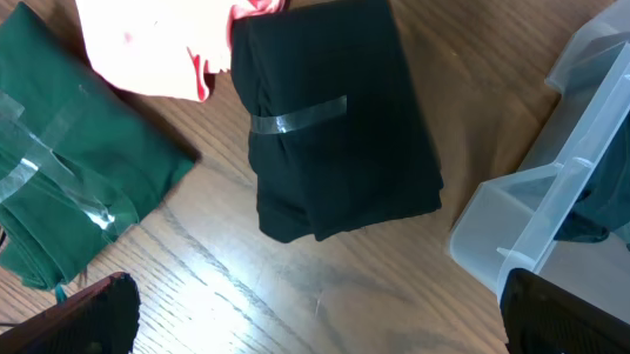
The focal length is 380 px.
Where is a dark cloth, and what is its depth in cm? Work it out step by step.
Position in the image: (347, 171)
Opposite edges: (310, 7), (356, 227)
Apparent size = √((356 - 310)² + (227 - 7)²) = 225 px
Real size ≈ 16.3 cm
Depth = focal length · real size / apparent size = 380 · 16.3 / 225 = 27.5 cm
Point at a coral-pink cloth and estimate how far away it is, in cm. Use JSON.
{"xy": [156, 19], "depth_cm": 29.5}
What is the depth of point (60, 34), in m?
0.316
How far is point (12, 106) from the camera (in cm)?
26.7
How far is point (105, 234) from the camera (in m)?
0.275
